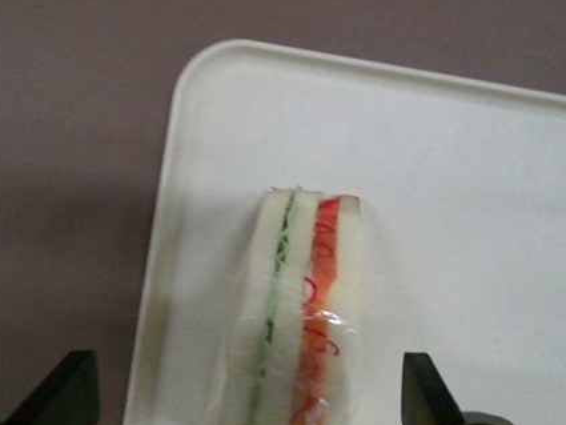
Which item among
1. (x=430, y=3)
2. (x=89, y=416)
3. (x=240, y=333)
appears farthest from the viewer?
(x=430, y=3)

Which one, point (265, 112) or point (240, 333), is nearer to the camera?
point (240, 333)

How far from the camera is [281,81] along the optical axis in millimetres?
266

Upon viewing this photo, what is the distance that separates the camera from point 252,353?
0.204 metres

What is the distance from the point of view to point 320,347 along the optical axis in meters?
0.209

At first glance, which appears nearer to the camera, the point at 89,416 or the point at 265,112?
the point at 89,416

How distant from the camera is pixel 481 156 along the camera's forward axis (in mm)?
269

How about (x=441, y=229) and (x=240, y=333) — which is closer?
(x=240, y=333)

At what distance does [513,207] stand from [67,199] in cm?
23.6

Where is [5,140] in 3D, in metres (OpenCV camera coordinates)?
(-0.146, -0.038, 0.273)

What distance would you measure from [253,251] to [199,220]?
45 mm

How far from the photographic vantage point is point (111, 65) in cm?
26.9

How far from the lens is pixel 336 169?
0.270 meters

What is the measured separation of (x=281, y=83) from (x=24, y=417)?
196 mm

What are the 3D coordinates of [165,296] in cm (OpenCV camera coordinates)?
(-6.2, 4.4, 27.5)

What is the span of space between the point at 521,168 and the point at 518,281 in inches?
2.37

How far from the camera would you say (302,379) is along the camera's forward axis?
0.200 meters

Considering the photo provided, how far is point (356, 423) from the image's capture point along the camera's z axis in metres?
0.281

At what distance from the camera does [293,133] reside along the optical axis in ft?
0.881

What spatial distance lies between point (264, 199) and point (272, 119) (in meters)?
0.042

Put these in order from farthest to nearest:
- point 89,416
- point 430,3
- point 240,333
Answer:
1. point 430,3
2. point 240,333
3. point 89,416

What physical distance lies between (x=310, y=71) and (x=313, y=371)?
0.149 m

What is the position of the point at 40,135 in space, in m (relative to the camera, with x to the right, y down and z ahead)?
(-0.128, -0.041, 0.272)
